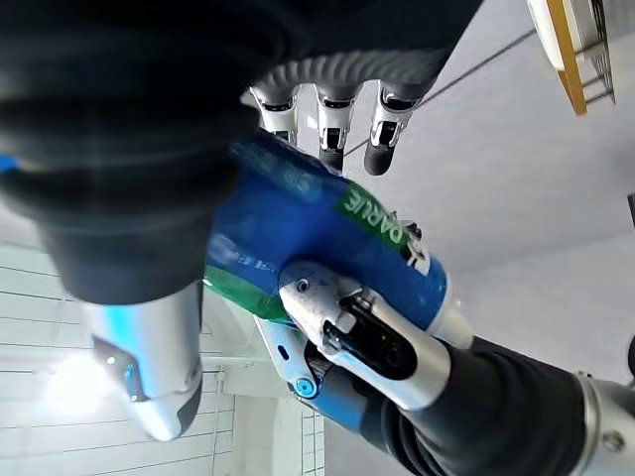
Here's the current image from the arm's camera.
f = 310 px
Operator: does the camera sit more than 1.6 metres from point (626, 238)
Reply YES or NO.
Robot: NO
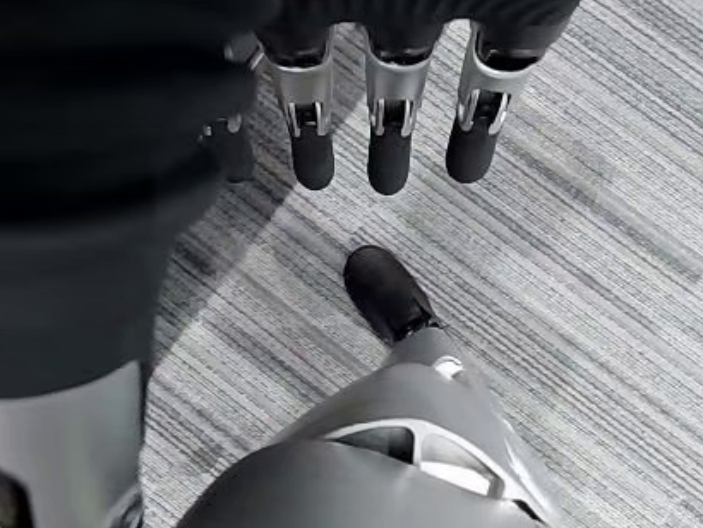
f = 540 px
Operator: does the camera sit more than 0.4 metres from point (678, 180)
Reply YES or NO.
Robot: YES
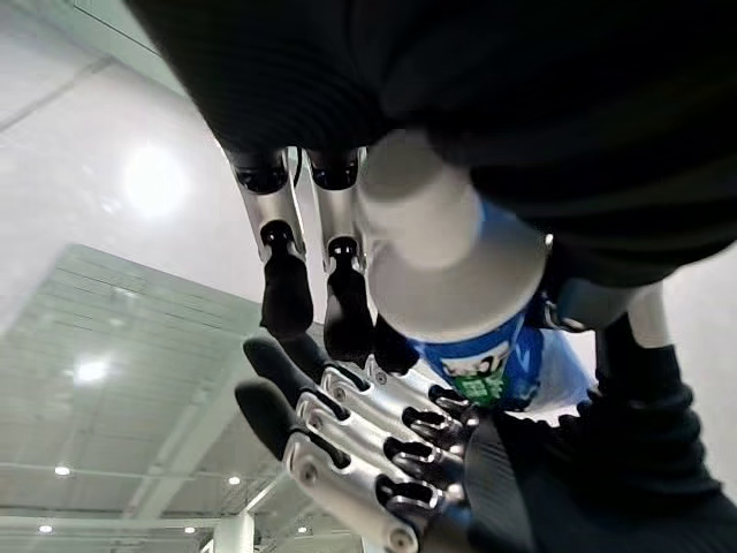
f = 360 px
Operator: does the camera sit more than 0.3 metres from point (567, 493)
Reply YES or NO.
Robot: NO
